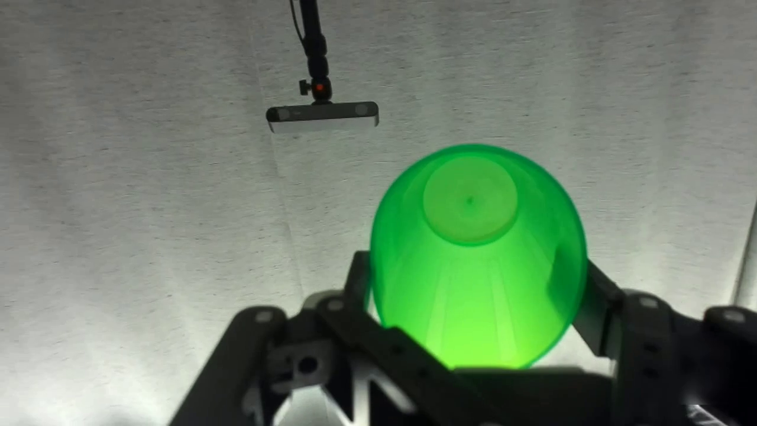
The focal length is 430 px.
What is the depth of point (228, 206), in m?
0.980
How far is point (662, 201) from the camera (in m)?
1.066
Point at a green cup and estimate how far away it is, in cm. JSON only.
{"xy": [473, 275], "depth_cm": 16.8}
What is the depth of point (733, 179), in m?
1.037
